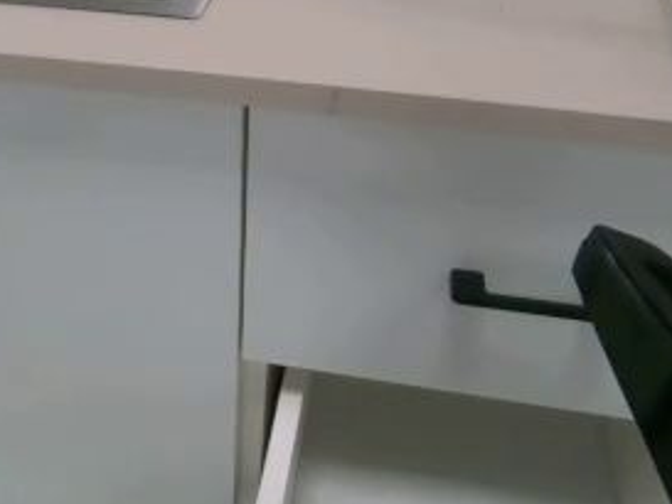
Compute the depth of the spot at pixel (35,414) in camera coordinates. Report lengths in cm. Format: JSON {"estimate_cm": 66.0}
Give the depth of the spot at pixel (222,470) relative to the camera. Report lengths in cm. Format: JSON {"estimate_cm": 67.6}
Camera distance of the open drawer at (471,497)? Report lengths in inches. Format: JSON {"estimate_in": 28.8}
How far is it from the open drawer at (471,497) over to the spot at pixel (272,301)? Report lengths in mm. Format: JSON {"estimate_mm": 303}
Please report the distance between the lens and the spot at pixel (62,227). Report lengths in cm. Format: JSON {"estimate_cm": 53.6}
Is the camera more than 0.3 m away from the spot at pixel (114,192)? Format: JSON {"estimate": true}
